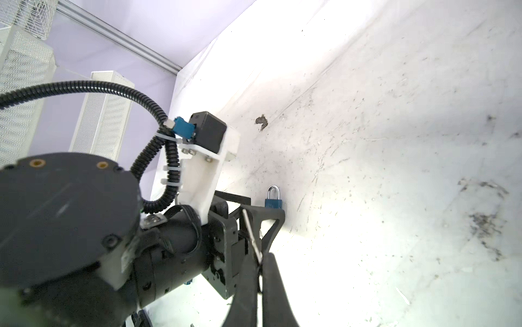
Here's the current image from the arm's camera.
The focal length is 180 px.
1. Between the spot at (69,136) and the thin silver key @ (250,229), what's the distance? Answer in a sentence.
My estimate is 67.2 cm.
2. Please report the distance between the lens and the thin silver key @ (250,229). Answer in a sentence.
That's 16.1 cm.
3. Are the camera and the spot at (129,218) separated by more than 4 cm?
Yep
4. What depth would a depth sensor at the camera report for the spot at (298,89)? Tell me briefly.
Estimated at 26.2 cm.
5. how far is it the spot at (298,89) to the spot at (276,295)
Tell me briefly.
About 24.5 cm, straight-line.
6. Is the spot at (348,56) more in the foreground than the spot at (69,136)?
Yep
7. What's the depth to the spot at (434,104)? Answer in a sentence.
I'd estimate 15.3 cm.
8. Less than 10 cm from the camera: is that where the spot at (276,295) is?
Yep
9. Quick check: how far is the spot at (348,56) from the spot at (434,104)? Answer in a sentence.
I'd say 10.4 cm.
